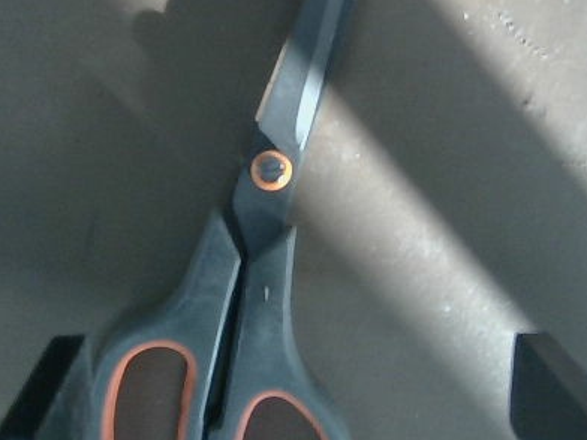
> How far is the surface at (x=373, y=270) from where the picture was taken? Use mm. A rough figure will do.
200 mm
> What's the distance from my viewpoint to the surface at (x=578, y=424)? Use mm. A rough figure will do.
117 mm
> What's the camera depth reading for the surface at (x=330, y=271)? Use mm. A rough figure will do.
200 mm
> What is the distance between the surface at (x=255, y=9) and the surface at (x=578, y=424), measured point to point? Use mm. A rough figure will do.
121 mm
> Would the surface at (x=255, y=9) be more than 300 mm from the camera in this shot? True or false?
False
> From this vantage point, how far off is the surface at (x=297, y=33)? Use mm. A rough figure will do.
177 mm
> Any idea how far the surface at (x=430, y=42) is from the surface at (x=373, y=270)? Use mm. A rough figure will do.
64 mm
